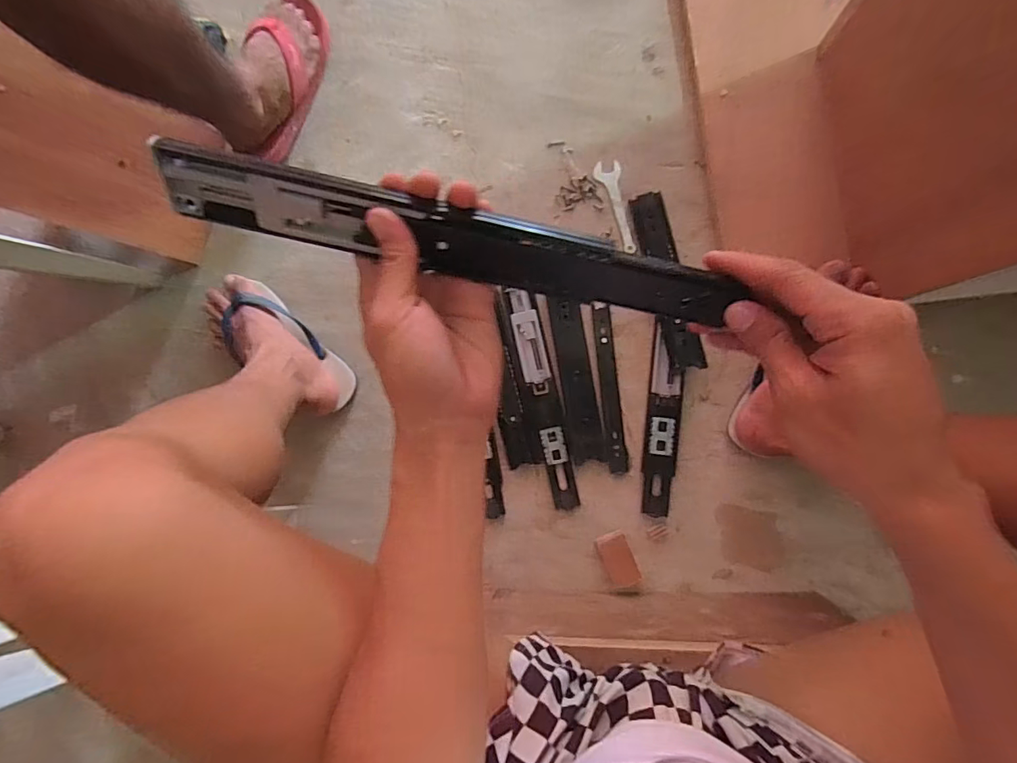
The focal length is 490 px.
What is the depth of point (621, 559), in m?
0.618
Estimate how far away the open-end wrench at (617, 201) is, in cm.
67.6
